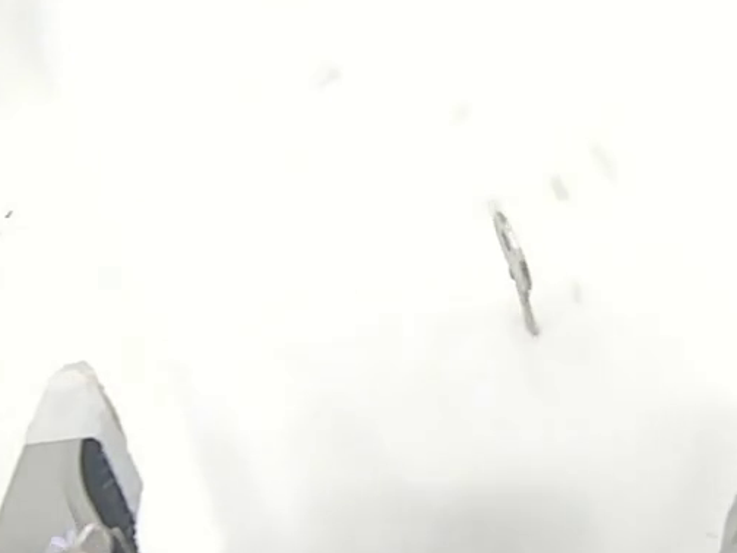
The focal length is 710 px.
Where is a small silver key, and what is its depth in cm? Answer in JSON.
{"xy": [515, 268], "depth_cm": 17.4}
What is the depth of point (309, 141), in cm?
19.3
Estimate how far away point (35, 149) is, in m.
0.209
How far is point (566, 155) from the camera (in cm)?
17.9
